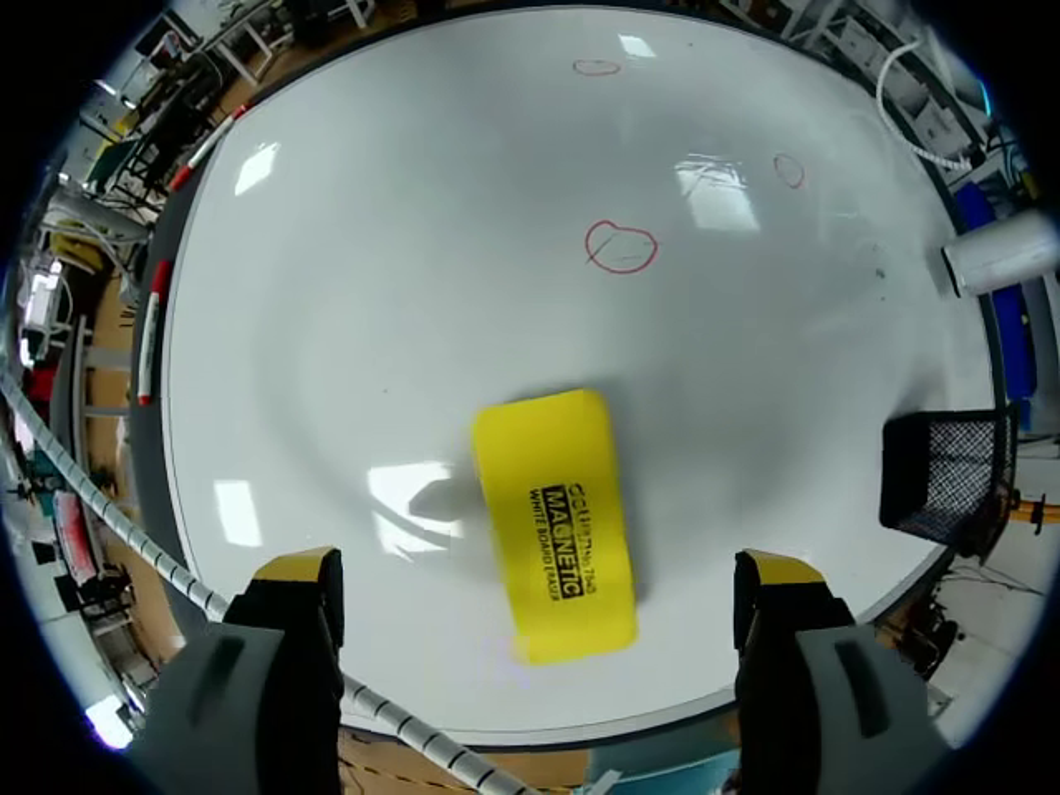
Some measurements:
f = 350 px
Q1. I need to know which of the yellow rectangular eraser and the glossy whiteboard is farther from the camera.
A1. The glossy whiteboard

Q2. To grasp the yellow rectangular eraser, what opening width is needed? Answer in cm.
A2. About 4.7 cm

